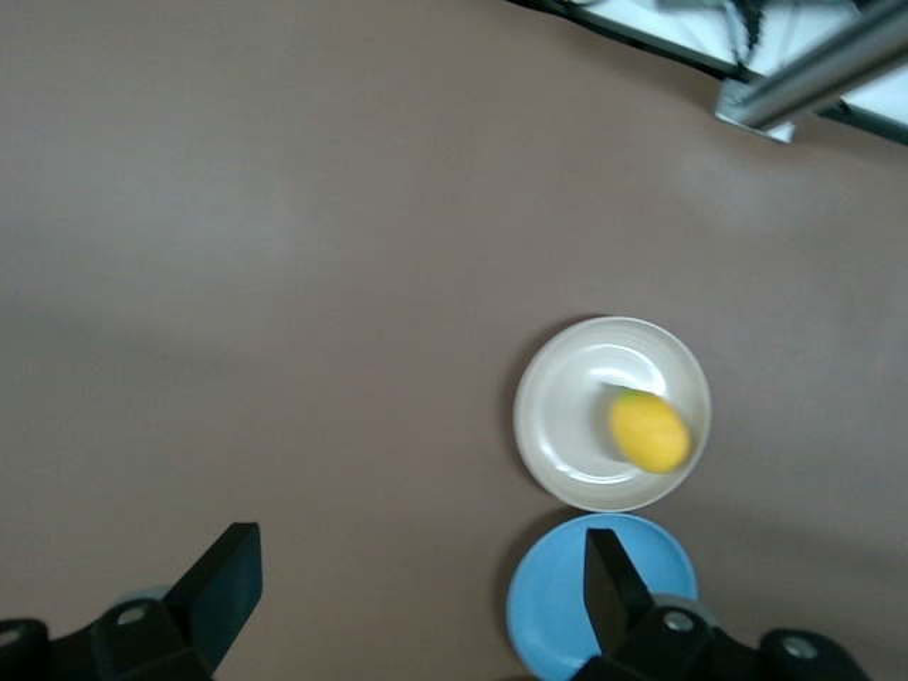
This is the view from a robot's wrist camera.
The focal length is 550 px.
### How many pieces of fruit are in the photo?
There is one piece of fruit.

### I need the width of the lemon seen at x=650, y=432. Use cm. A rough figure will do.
approximately 8 centimetres

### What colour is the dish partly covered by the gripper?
The dish partly covered by the gripper is blue.

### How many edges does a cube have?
Twelve edges

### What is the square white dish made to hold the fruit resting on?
The white dish is round, and it rests on a brownish surface.

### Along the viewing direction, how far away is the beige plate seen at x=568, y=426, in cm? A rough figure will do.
approximately 56 centimetres

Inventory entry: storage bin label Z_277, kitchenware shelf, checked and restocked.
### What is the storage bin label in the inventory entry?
Z_277

